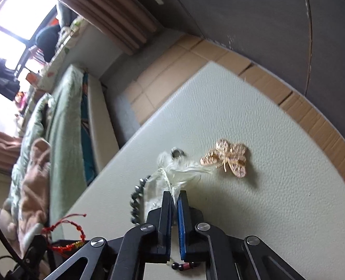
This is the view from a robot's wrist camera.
Query: Do you think the gold butterfly brooch at 230,158 or the surface at 208,145 is closer to the camera?
Result: The gold butterfly brooch at 230,158.
Query: Depth reading at the pale table at 274,210 in millimetres?
Result: Approximately 94 millimetres.
Query: From this vantage point, how far off is the surface at 153,107 in millimetres?
Result: Approximately 920 millimetres.
Query: I'd like to know the distance between the surface at 153,107 and the gold butterfly brooch at 230,158. Measure in millimetres.
Result: Approximately 837 millimetres.
Query: Let me know how far beyond the surface at 261,87 the surface at 230,49 sits along the viewing direction. Measure in millimetres.
Result: Approximately 165 millimetres.
Query: how far past the surface at 196,233 is the surface at 70,205, depth-wise
Measure in millimetres.
Result: Approximately 269 millimetres.
Query: Depth of the surface at 241,233 from the viewer in millimetres?
Result: Approximately 102 millimetres.
Query: What's the spatial distance between the surface at 241,233 and the pale table at 274,210 in millimetres?
Result: Approximately 31 millimetres.
